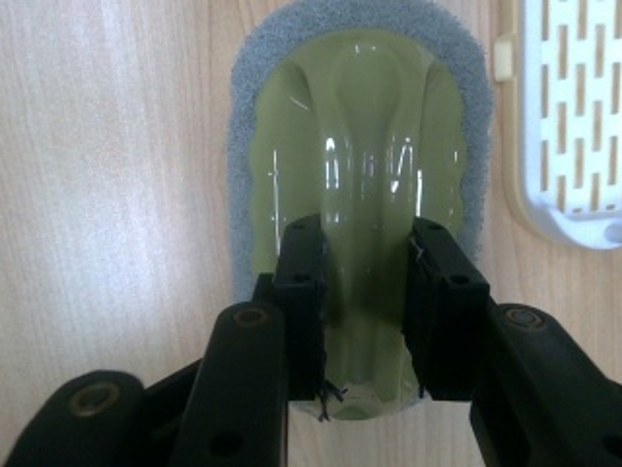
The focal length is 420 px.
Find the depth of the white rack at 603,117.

18.4 cm, roughly.

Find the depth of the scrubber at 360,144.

9.2 cm, roughly.

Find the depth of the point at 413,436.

20.7 cm, roughly.

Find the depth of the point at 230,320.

7.1 cm, roughly.

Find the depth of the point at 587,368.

5.9 cm, roughly.

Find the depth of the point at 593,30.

17.9 cm, roughly.

